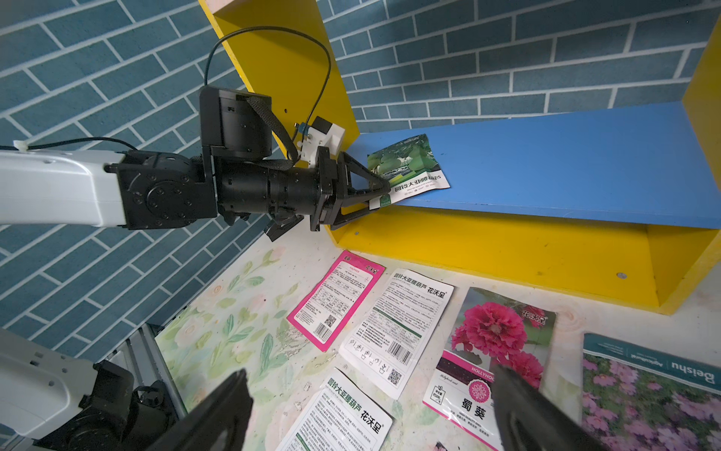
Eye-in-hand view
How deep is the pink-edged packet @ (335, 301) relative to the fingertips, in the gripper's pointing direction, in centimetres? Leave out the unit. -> 30.4
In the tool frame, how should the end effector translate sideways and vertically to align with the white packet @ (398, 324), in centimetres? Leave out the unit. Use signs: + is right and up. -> [5.3, -20.9]
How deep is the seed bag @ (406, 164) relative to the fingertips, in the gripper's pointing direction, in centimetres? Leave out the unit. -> 36.6
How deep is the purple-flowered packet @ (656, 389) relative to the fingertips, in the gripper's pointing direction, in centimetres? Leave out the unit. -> 10.5
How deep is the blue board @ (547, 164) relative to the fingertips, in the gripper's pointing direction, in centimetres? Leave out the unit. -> 26.4
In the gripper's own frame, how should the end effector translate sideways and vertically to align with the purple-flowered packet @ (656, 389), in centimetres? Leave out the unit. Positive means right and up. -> [29.9, -16.1]
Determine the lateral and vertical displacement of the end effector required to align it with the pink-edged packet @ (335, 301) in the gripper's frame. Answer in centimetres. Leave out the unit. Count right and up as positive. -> [-5.6, -22.6]
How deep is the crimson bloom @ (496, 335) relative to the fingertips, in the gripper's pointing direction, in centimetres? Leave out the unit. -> 18.8
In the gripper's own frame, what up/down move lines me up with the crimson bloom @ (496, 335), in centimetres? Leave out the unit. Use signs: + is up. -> -17.9
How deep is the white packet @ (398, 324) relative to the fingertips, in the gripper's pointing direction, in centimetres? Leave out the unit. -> 23.5
